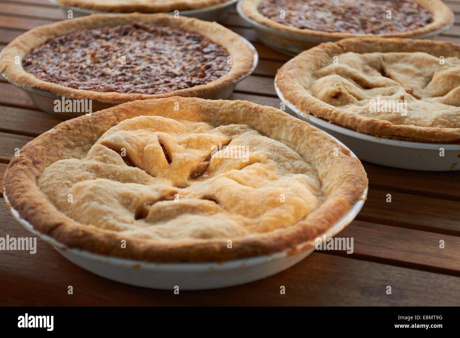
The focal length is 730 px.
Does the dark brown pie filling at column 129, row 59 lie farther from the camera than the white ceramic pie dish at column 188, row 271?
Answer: Yes.
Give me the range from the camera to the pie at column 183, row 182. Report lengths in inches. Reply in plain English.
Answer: Maybe 20.9 inches.
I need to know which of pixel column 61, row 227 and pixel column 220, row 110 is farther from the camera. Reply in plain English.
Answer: Pixel column 220, row 110 is the farther one.
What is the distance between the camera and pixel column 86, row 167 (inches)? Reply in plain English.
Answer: About 20.5 inches.
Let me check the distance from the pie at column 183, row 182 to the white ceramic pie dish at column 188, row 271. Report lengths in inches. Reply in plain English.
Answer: Straight line: 4.4 inches.
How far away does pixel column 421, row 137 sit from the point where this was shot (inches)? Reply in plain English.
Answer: About 22.5 inches from the camera.
